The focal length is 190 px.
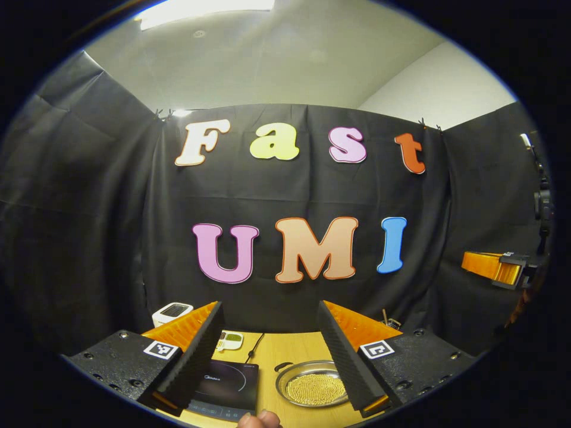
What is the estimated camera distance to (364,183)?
2.519 feet

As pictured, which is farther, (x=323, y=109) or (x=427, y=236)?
(x=323, y=109)

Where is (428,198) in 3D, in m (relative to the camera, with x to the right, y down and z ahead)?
(0.697, -0.090, 0.728)

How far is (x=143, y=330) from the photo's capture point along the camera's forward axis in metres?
0.584

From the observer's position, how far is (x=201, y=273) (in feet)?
2.356

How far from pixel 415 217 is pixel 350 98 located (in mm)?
1793

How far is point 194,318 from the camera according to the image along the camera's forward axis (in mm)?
103

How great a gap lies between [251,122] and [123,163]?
2.161 feet

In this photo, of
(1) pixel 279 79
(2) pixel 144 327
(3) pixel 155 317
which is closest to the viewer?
(3) pixel 155 317

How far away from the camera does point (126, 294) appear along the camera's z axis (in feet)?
1.886

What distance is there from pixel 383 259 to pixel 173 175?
1.048 metres

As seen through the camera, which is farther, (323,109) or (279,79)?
(279,79)

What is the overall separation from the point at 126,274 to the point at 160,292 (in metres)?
0.197

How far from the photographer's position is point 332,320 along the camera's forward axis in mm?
105

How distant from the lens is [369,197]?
76.1 centimetres

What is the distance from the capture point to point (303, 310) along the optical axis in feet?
2.348

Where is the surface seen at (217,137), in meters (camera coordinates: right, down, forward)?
(-0.317, -0.415, 0.794)

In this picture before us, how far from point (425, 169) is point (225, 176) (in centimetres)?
97.0

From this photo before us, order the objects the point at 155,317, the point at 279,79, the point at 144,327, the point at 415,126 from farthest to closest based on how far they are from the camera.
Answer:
the point at 279,79
the point at 415,126
the point at 144,327
the point at 155,317

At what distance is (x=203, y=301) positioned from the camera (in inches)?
27.65

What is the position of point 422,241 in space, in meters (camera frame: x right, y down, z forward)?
(0.644, 0.138, 0.715)

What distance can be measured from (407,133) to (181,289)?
1.434 metres
